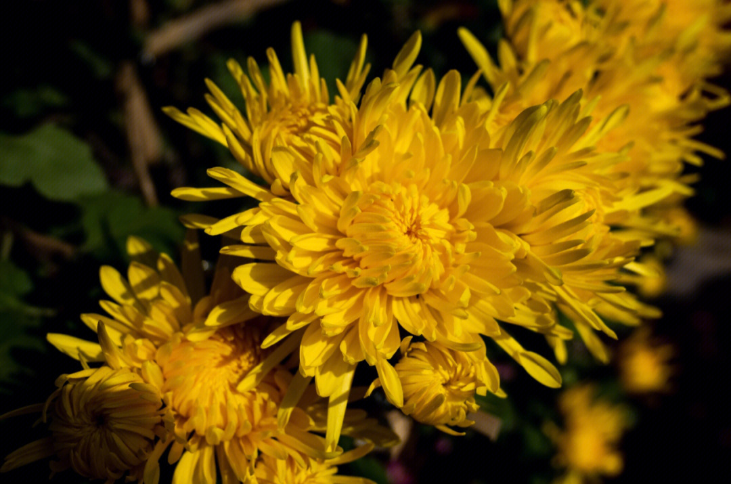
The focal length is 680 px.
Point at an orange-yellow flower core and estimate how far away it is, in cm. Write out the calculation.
Location: (399, 237)
Endpoints: (359, 200), (440, 275)
Span in the image = sqrt((440 - 359)^2 + (275 - 200)^2) = 110 px
True span: about 1.6 cm
Distance = focal length * true span / span in the image = 680 * 1.6 / 110 = 9.9 cm
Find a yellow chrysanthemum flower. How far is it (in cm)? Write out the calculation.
Location: (433, 231)
Endpoints: (225, 253), (641, 198)
Span in the image = sqrt((641 - 225)^2 + (253 - 198)^2) = 420 px
True span: about 6.1 cm
Distance = focal length * true span / span in the image = 680 * 6.1 / 420 = 9.9 cm
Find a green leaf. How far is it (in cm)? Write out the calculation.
Location: (126, 223)
Endpoints: (81, 218), (183, 229)
Span in the image = sqrt((183 - 81)^2 + (229 - 218)^2) = 103 px
True span: about 2.1 cm
Distance = focal length * true span / span in the image = 680 * 2.1 / 103 = 13.9 cm
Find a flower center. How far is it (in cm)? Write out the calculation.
Location: (212, 379)
Endpoints: (189, 430), (236, 326)
Span in the image = sqrt((236 - 189)^2 + (430 - 326)^2) = 114 px
True span: about 1.7 cm
Distance = focal length * true span / span in the image = 680 * 1.7 / 114 = 10.1 cm
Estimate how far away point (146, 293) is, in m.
0.107
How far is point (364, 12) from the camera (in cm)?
17.5
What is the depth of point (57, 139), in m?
0.144
